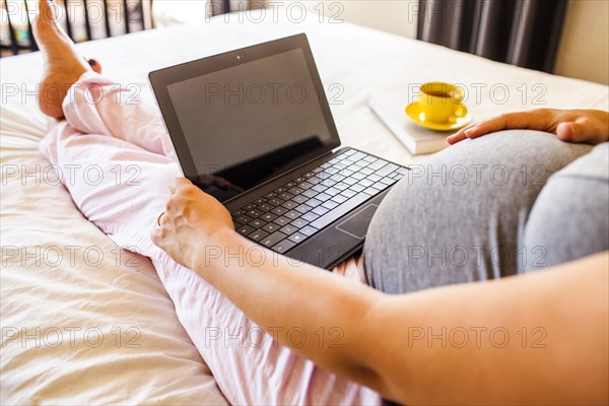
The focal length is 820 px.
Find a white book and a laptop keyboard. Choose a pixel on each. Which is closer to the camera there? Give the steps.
White book: at (403, 123), depth ≈ 144.4 cm
Laptop keyboard: at (315, 200), depth ≈ 117.8 cm
Comparison: 117.8 < 144.4
Answer: laptop keyboard
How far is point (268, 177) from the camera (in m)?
1.230
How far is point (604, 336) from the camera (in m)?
0.782
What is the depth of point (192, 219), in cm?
105.6
